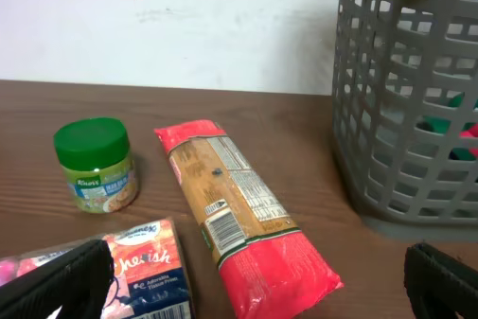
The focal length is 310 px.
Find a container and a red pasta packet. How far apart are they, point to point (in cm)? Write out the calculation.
Container: at (91, 139), depth: about 29.0 cm
Red pasta packet: at (276, 273), depth: about 24.1 cm
Offset across the image: about 20.3 cm
Depth offset = 29.0 - 24.1 = 4.9 cm
Straight-line distance = sqrt(offset across the image^2 + depth offset^2) = sqrt(20.3^2 + 4.9^2) = 20.9 cm
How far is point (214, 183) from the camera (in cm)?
32.9
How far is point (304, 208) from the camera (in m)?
0.346
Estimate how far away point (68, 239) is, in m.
0.294
